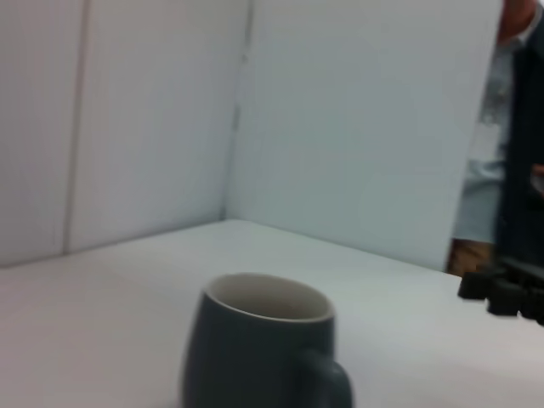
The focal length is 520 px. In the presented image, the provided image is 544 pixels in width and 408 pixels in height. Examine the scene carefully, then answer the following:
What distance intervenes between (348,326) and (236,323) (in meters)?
0.27

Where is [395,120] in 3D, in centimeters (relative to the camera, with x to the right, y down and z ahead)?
(20.4, -13.6, 82.0)

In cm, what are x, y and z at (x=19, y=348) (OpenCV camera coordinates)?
(-18.0, 10.4, 38.1)

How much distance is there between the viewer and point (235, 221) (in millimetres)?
942

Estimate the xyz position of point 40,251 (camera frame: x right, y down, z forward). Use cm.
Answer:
(-24.3, 4.8, 56.1)

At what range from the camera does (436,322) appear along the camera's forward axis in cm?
57.0

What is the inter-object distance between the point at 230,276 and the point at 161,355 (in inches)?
4.49

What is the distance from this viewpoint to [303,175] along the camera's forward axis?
89.0 cm

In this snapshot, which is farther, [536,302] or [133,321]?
[133,321]

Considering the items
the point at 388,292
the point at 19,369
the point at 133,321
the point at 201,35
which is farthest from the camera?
the point at 201,35

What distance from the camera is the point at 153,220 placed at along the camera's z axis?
0.74 meters

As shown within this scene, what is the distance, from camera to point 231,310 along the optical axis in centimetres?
27.6

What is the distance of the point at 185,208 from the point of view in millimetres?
821

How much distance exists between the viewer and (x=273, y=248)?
78.6 cm

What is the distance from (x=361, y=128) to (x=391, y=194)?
11.7 centimetres

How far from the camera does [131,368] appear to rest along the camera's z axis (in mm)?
376

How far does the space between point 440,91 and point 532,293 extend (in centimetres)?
49.7

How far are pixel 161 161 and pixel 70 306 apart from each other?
30.4 cm

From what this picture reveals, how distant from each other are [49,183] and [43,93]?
0.307 ft

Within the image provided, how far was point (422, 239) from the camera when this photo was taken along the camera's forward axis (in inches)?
32.48

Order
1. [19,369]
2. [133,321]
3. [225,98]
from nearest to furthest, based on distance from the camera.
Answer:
[19,369]
[133,321]
[225,98]

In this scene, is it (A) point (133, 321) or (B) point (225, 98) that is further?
(B) point (225, 98)
